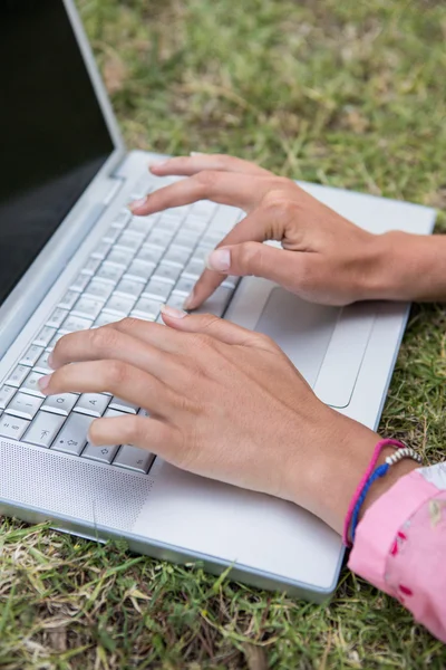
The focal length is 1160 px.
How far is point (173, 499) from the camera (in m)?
0.638
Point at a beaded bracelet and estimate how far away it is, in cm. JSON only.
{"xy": [364, 484], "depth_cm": 61.6}
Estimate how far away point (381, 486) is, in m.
0.631
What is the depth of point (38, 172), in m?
0.744
